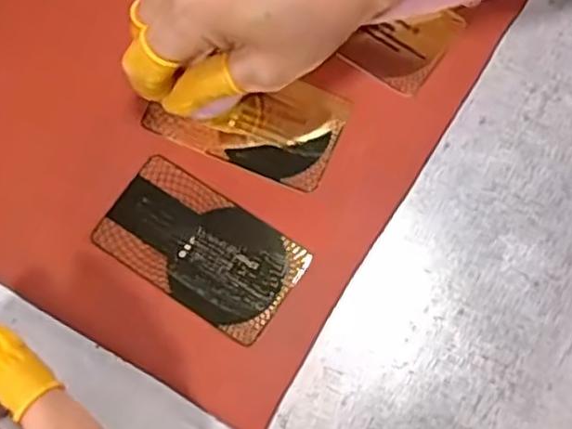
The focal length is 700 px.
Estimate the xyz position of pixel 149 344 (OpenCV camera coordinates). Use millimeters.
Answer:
(-57, 54, 297)

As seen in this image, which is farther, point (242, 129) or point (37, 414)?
point (242, 129)

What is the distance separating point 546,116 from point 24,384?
24.5 centimetres

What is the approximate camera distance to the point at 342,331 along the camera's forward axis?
0.970ft

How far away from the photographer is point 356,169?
307 millimetres

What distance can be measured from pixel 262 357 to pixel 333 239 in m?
0.059

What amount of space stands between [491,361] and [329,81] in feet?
0.469

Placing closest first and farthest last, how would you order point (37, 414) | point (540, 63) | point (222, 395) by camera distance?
point (37, 414)
point (222, 395)
point (540, 63)

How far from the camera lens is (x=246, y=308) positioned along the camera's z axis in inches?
11.56

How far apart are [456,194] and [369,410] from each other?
10.2 cm

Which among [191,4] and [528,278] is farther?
[528,278]

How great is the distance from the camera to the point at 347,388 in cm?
28.9

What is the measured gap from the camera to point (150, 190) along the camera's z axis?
1.026 feet

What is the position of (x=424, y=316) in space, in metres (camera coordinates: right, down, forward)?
(0.059, 0.043, 0.296)

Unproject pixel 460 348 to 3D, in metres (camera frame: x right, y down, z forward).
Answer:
(0.073, 0.056, 0.291)

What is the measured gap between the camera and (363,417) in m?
0.286

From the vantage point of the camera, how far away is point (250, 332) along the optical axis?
11.49 inches

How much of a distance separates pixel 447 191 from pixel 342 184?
4.8 centimetres

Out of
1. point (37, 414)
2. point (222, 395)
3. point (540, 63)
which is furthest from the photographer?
point (540, 63)

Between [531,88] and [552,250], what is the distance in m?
0.078

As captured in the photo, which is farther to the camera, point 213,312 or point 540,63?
point 540,63

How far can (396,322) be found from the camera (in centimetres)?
29.6

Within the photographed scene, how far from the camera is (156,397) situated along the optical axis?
0.294m
